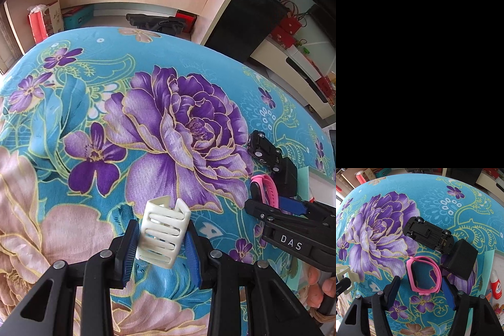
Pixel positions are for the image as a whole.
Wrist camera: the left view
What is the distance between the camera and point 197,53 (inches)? 9.1 in
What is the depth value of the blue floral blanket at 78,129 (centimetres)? 14.4 cm
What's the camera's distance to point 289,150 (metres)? 0.235 m
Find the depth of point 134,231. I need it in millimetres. 94 mm
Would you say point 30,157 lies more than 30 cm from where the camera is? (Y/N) N
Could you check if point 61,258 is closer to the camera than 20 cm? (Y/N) Y
